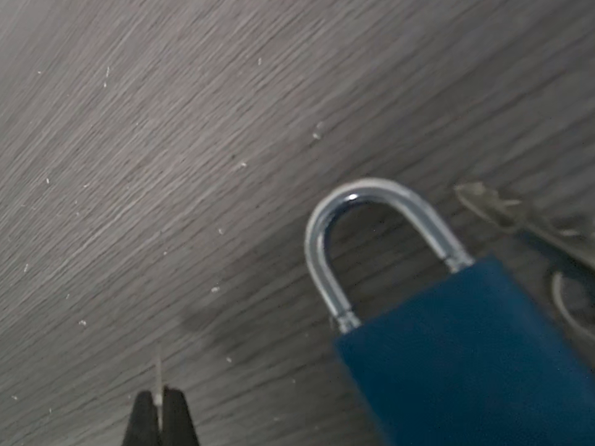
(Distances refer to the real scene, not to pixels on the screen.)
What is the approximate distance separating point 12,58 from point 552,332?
0.879ft

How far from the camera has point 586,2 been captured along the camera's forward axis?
0.10 meters

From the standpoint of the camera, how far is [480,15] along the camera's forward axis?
0.11 m

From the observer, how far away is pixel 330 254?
119 mm

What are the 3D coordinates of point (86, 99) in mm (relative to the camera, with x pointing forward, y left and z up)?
(173, 97, 54)

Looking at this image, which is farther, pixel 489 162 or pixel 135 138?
pixel 135 138

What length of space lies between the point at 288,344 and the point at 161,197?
0.07 metres

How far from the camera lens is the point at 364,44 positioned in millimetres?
120

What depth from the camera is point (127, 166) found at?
0.512ft

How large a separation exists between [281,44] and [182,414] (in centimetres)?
10.1

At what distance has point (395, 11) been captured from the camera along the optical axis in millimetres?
117

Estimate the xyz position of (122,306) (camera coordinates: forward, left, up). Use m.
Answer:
(0.150, 0.066, -0.031)

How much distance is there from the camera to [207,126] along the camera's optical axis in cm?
14.0

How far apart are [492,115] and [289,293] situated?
6.2cm

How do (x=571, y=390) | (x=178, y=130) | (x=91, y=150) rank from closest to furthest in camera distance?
(x=571, y=390), (x=178, y=130), (x=91, y=150)

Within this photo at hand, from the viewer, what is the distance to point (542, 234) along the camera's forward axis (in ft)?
0.33

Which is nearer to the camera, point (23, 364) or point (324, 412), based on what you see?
point (324, 412)

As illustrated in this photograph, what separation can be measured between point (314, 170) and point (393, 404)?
0.181 feet

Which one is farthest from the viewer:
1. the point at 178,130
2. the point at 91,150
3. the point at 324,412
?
the point at 91,150

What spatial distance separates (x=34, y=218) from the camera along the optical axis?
0.601ft

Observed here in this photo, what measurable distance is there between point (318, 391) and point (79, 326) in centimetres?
10.2

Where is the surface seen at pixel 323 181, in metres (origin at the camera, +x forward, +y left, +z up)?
(0.122, -0.006, 0.011)

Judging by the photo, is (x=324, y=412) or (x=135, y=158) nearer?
(x=324, y=412)
